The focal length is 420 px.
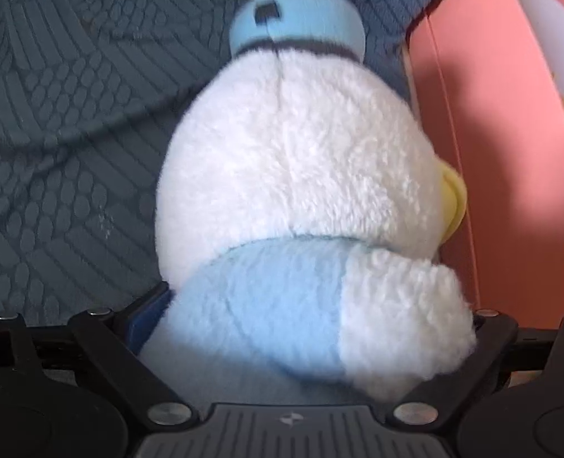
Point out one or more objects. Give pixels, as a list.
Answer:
- duck plush (295, 177)

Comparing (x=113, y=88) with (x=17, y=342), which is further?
(x=113, y=88)

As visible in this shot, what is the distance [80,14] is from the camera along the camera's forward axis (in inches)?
9.28

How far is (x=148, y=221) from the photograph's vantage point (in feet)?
0.72

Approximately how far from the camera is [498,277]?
0.22 metres

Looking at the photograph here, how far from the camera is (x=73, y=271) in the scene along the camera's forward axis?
0.20 meters

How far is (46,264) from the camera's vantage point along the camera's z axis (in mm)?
189

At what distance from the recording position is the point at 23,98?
0.20 m

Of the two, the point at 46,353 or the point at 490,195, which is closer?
the point at 46,353

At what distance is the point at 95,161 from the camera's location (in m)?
0.21

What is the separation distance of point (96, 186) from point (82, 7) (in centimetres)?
13.7

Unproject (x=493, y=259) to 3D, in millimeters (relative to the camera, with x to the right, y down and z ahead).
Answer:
(123, 20, 224)

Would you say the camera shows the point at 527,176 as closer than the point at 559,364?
No

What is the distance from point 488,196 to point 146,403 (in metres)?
0.23

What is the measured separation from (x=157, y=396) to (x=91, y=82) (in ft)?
0.71

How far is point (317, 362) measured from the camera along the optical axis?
86 millimetres

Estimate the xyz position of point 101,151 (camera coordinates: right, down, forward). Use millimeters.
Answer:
(-100, -41, 216)

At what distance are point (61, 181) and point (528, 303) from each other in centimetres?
25.8
